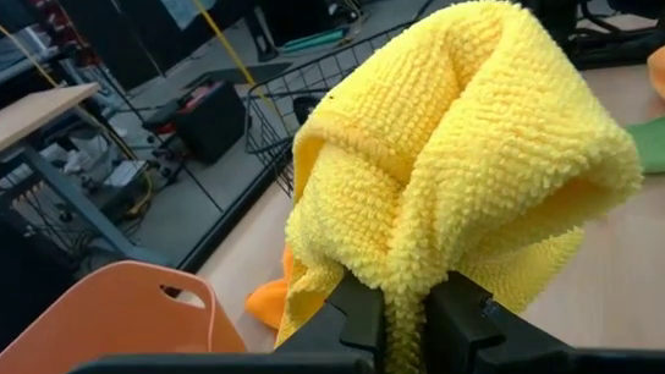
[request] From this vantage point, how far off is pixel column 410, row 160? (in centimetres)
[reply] 8.9 cm
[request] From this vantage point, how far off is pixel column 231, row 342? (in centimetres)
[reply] 29.2 cm
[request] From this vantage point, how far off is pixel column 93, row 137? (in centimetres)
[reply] 274.6 cm
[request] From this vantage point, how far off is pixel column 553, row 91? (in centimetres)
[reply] 8.0 cm
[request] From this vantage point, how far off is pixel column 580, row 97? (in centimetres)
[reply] 8.1 cm
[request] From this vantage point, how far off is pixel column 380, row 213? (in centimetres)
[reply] 8.7 cm
